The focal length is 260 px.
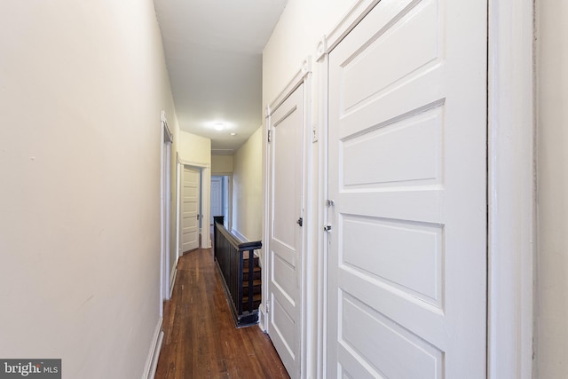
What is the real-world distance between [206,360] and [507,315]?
2.03 m

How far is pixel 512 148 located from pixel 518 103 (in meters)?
0.10

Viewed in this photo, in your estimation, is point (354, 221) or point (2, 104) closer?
point (2, 104)

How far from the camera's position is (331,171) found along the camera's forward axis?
1274 millimetres

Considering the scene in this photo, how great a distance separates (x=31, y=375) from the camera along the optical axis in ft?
1.74

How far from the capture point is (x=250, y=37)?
7.47 feet

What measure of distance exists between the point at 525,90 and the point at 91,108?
115cm

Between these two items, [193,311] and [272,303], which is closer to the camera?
[272,303]

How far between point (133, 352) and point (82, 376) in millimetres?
687

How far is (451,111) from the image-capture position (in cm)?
70

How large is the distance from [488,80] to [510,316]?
535 mm

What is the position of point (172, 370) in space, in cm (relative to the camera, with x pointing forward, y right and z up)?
(185, -80, -130)

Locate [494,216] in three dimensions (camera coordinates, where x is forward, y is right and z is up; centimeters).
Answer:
(59, 48, -6)

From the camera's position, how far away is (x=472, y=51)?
645mm

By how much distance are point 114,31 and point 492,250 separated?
145cm

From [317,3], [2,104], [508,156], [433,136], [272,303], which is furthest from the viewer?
[272,303]

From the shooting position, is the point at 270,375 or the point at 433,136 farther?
the point at 270,375

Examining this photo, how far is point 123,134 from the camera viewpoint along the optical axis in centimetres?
118

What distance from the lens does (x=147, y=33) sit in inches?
66.4

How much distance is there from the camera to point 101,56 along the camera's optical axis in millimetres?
885

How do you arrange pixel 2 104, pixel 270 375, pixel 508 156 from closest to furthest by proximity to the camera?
pixel 2 104
pixel 508 156
pixel 270 375

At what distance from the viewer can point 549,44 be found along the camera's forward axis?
531 mm

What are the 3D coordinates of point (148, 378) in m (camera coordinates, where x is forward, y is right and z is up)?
(1.62, -0.85, -1.19)
